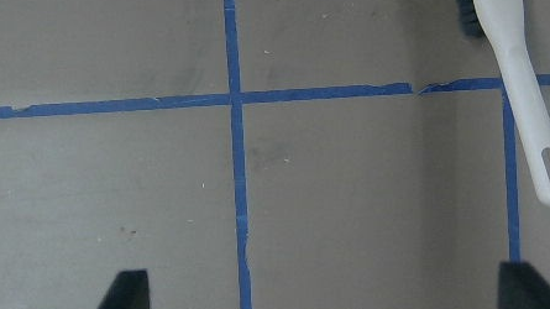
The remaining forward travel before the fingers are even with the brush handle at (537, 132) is 26.4cm.
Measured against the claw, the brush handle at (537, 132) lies right.
